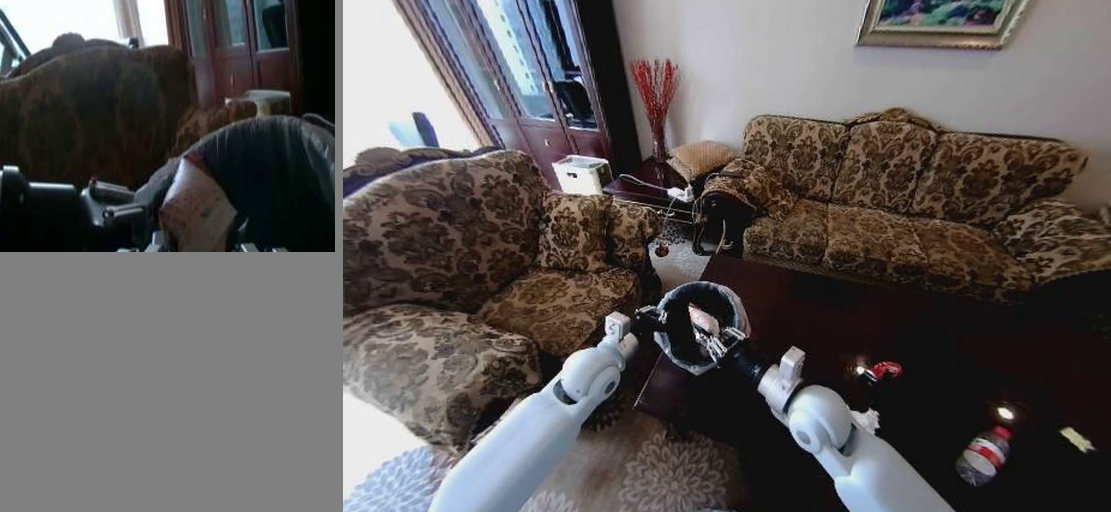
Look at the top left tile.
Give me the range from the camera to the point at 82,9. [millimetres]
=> That's 3338 millimetres.
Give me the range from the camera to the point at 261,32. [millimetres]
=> That's 2488 millimetres.
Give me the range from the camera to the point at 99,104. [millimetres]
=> That's 1418 millimetres.
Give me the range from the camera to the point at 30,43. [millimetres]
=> That's 3201 millimetres.
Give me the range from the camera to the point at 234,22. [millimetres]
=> That's 2767 millimetres.
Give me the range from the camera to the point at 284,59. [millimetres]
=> That's 2301 millimetres.
